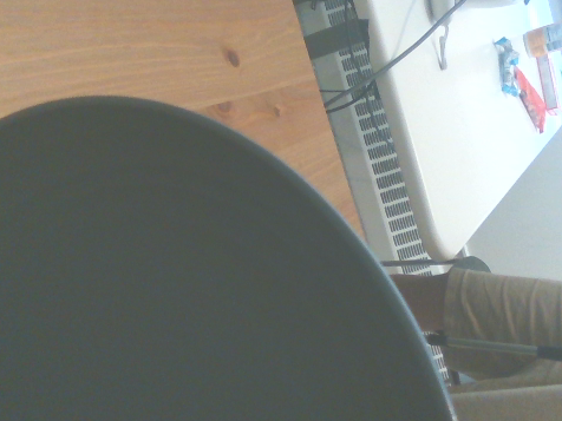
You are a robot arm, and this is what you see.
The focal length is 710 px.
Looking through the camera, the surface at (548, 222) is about 7.3 ft away.
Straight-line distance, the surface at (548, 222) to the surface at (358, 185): 2.0 ft.
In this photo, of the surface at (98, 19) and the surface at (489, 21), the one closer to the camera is the surface at (98, 19).
